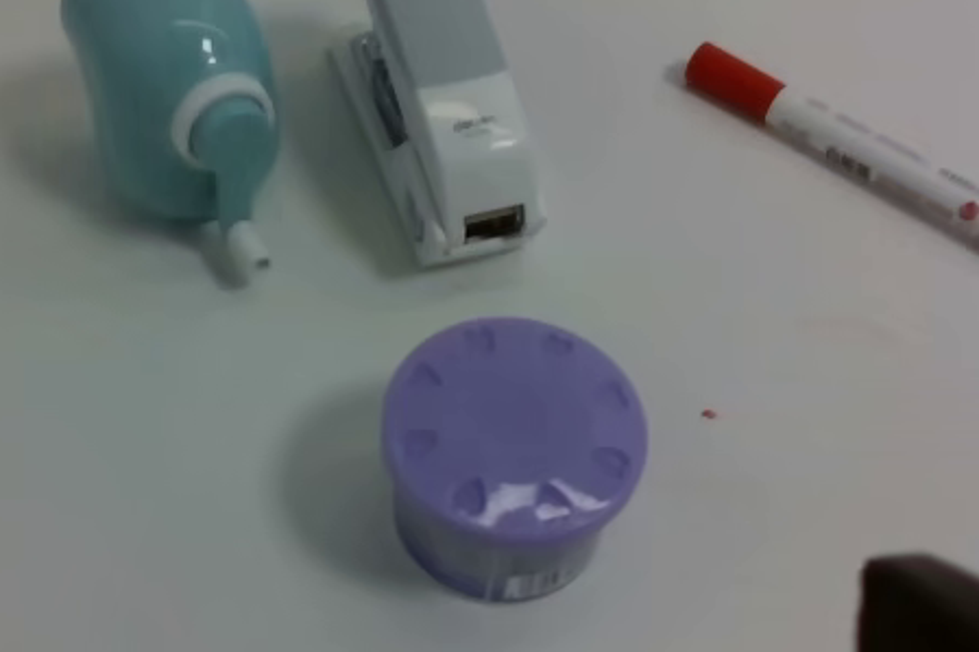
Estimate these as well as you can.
Let's figure out how wide the pencil sharpener at <511, 435> is. (in mm)
=> 69 mm.
Find the distance between the pencil sharpener at <511, 435> and the stapler at <439, 66>. (in mm)
=> 140 mm.
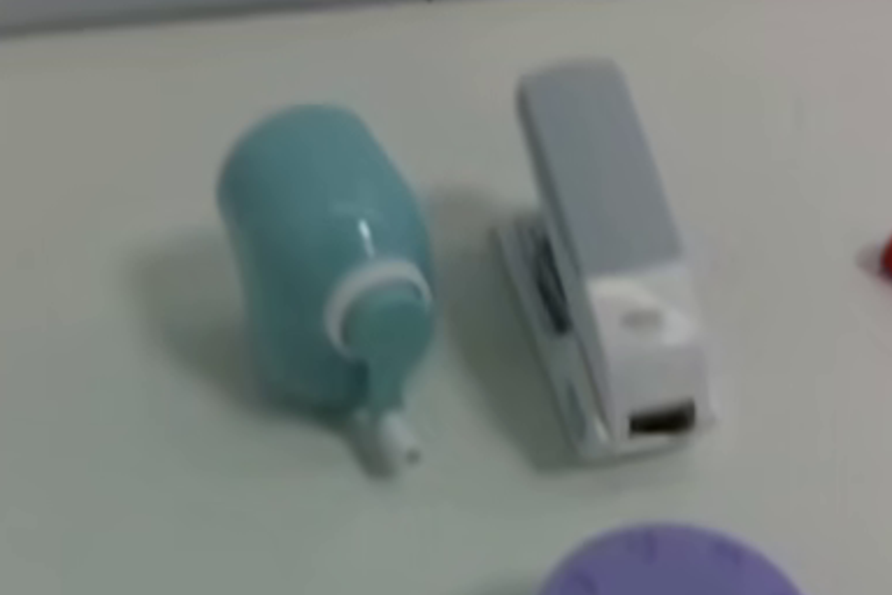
Let's figure out how wide the teal pencil sharpener at <328, 245> is. (in mm)
=> 63 mm.
Find the distance between the white stapler at <614, 261> and the teal pencil sharpener at <328, 245>. (in mm)
=> 92 mm.
